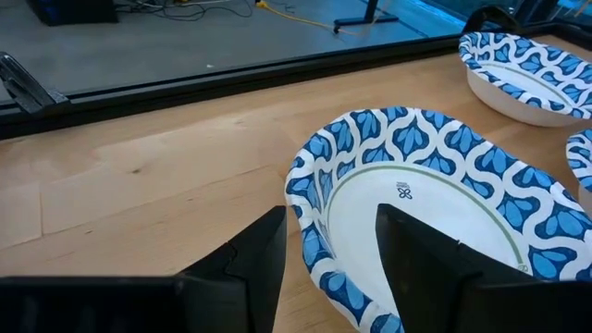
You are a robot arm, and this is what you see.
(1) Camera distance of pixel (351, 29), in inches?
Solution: about 122.6 in
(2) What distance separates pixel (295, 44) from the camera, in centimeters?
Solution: about 267.6 cm
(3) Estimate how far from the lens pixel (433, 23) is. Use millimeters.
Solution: about 3425 mm
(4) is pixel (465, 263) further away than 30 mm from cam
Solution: yes
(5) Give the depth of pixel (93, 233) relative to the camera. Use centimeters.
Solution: about 17.8 cm
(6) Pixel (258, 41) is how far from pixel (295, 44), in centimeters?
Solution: about 32.9 cm
